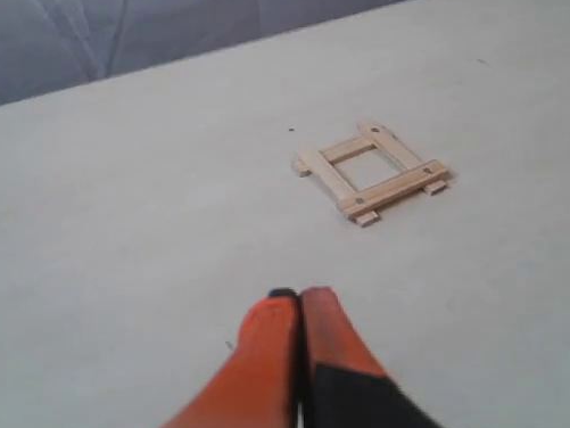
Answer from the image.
Comparing how far the surface at (432, 258) and the surface at (79, 124) are from the camera, the farther is the surface at (79, 124).
Comparing the surface at (19, 373) and the surface at (30, 21), the smaller distance from the camera belongs to the surface at (19, 373).
Seen from the camera, the surface at (84, 281) lies at a depth of 460 mm.
From the lens, the surface at (166, 204) is about 518 mm away.
